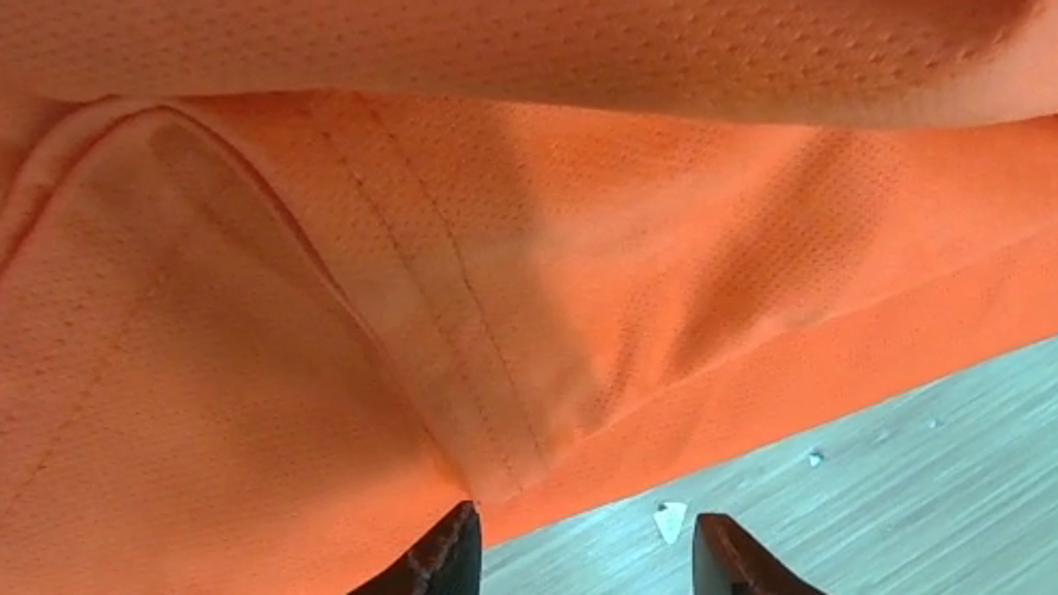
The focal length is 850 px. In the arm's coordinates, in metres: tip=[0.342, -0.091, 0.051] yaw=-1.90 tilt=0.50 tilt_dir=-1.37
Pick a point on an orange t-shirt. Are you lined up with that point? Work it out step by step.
Orange t-shirt: at (347, 215)
Where the gripper would land: (546, 454)
Error right in the picture ≈ -0.031 m
Error up in the picture ≈ 0.060 m
Picture right, in the arm's axes = (cos(yaw), sin(yaw)) = (cos(-1.90), sin(-1.90)) = (-0.323, -0.946)
Picture up, in the arm's axes = (-sin(yaw), cos(yaw)) = (0.946, -0.323)
Move = error right × picture right + error up × picture up = -0.031 × (-0.323, -0.946) + 0.060 × (0.946, -0.323) = (0.067, 0.010) m
Target = tip + move = (0.342, -0.091) + (0.067, 0.010) = (0.409, -0.081) m
Distance to move = √(0.067² + 0.010²) = 0.068 m
Lined up (within 0.02 m)? 0.068 ≥ 0.02, so no
